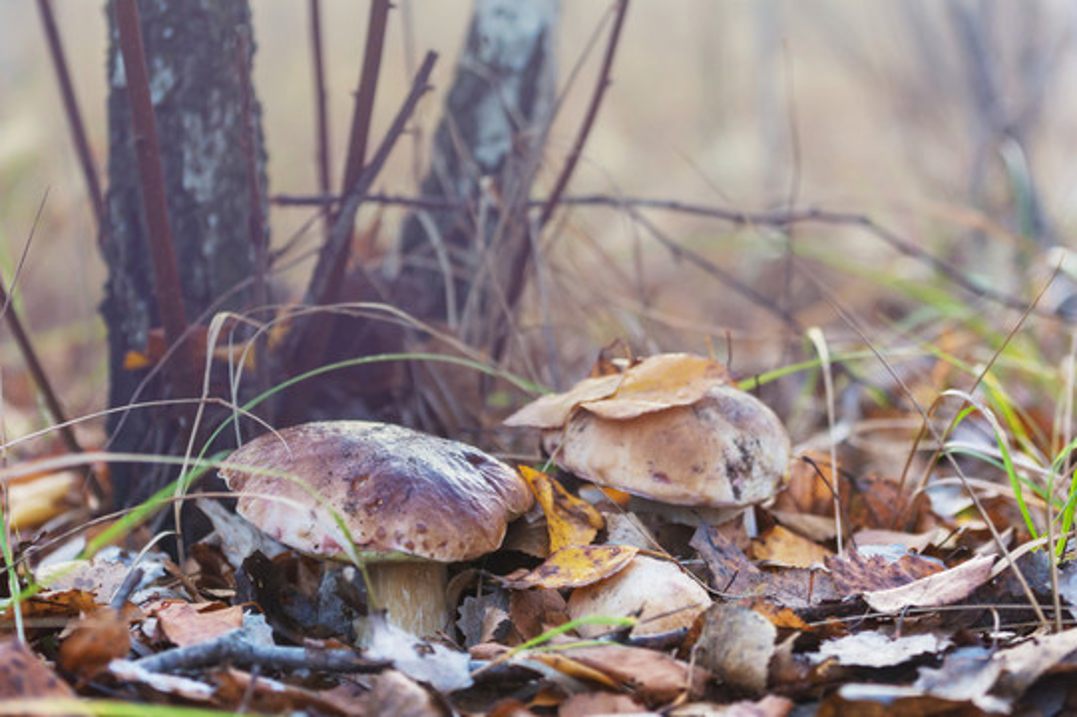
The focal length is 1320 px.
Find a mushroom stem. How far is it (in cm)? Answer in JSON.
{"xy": [411, 594], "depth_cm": 47.4}
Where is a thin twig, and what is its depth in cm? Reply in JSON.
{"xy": [731, 218], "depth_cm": 65.3}
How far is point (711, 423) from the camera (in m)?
0.527
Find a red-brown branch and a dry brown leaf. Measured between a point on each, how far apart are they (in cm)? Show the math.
Red-brown branch: pixel (345, 224), depth ≈ 54.5 cm
Dry brown leaf: pixel (628, 391), depth ≈ 53.4 cm
Offset across the image ≈ 13.5 cm
Depth offset = 54.5 - 53.4 = 1.1 cm
Total distance = √(offset across the image² + depth offset²) = √(13.5² + 1.1²) = 13.5 cm
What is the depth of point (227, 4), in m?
0.556
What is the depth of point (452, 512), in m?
0.449
